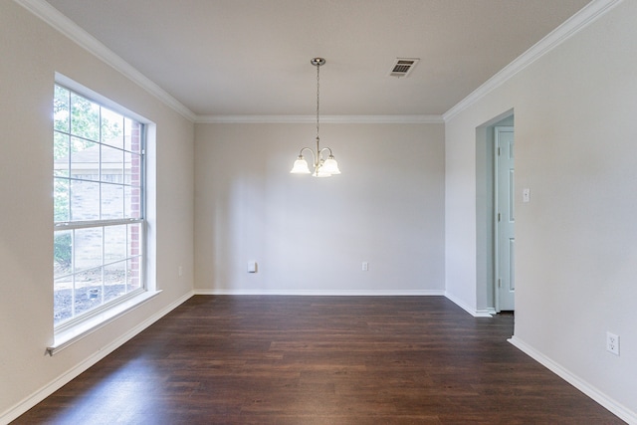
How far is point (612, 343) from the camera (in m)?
1.808
